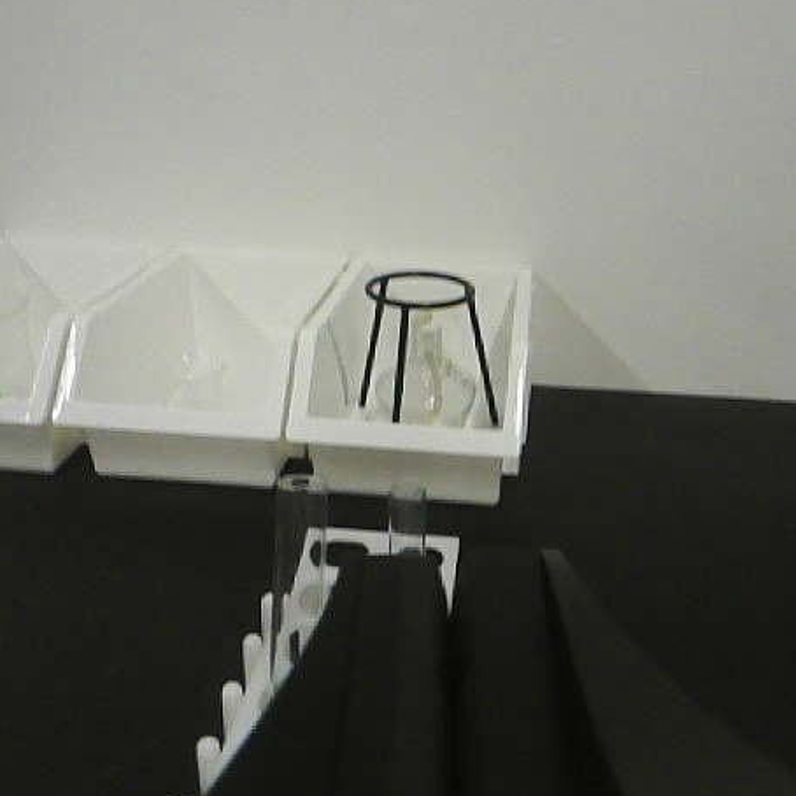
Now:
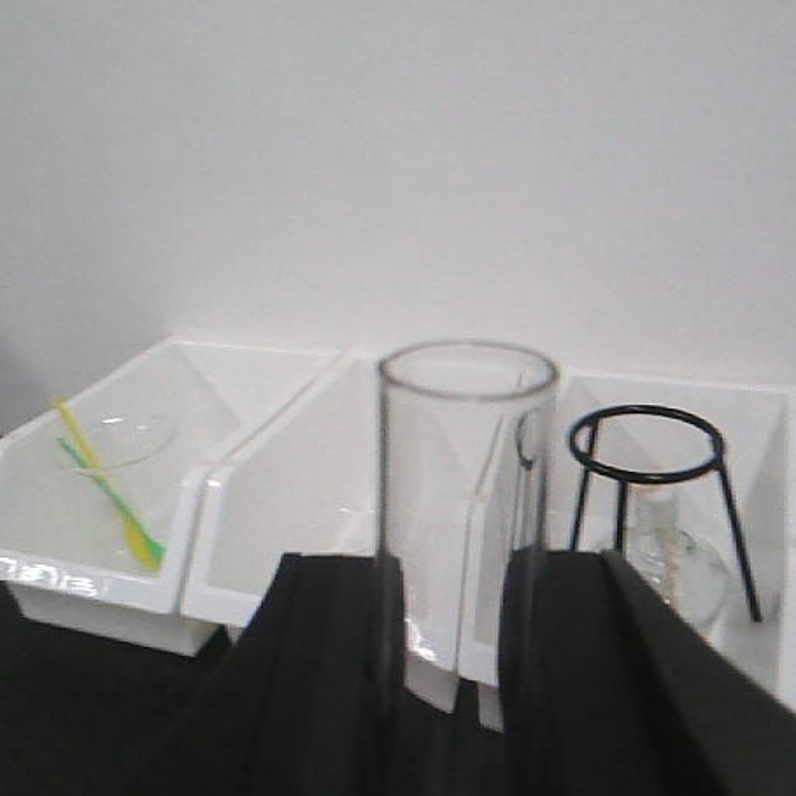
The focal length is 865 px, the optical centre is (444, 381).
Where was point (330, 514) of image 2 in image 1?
[165, 372]
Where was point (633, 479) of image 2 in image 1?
[412, 306]
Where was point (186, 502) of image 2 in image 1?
[53, 337]
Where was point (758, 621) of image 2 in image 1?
[496, 423]
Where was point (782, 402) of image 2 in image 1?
[514, 277]
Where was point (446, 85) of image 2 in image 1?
[259, 23]
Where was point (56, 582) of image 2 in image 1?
out of view
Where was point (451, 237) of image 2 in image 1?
[263, 148]
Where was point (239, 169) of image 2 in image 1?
[75, 84]
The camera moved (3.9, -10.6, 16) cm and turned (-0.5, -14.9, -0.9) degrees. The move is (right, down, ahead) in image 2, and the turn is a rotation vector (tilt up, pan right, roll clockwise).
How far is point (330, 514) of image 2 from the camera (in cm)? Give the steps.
Same point in image 1: (165, 372)
Lens distortion: small
Corrected for the turn = (165, 372) rotated by (0.5, 14.9, 0.9) degrees = (399, 363)
Parallax in y = 363 - 514 = -151 px
Pixels from centre = 363 - 381 = -18 px
Depth = (focal length * move down - pixels from centre * move ahead) / parallax = (865 * (-10.6) - (-18) * 16) / (-151) = (-9169 - (-288)) / (-151) = -8881 / (-151) = 58.8 cm
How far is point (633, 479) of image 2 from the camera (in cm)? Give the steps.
Same point in image 1: (412, 306)
Lens distortion: small
Corrected for the turn = (412, 306) rotated by (0.5, 14.9, 0.9) degrees = (642, 298)
Parallax in y = 298 - 479 = -181 px
Pixels from centre = 298 - 381 = -83 px
Depth = (focal length * move down - pixels from centre * move ahead) / parallax = (865 * (-10.6) - (-83) * 16) / (-181) = (-9169 - (-1328)) / (-181) = -7841 / (-181) = 43.3 cm
